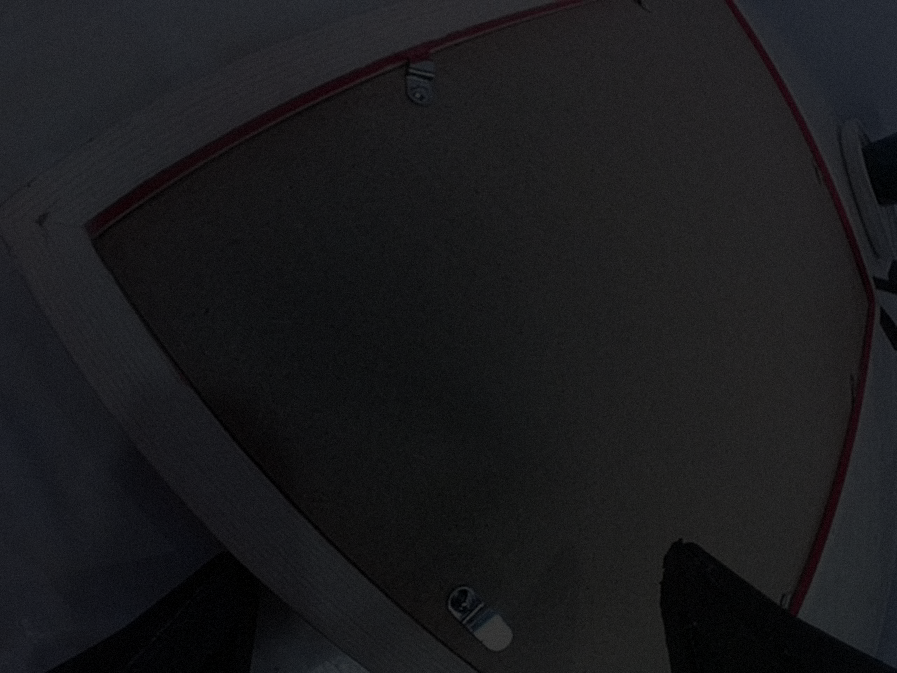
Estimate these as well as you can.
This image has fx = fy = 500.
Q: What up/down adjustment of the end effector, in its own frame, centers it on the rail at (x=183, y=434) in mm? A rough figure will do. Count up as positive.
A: 35
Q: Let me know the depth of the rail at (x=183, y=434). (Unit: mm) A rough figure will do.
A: 82
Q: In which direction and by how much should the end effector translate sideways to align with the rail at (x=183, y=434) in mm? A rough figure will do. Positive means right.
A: -51
